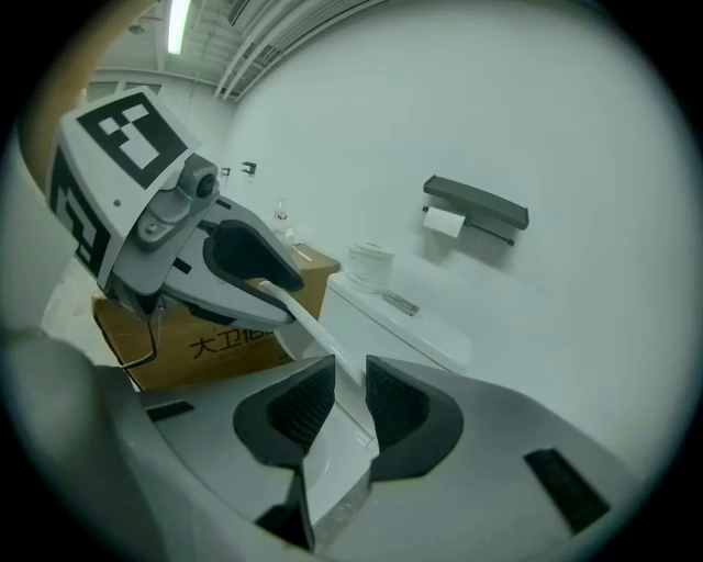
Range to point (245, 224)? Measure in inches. 5.3 in
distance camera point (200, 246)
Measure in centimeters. 9.2 cm
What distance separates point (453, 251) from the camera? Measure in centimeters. 46.5 cm
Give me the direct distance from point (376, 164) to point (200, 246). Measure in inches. 25.9 in
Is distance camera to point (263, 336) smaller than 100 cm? yes
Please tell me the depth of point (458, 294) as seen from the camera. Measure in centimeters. 46.9 cm
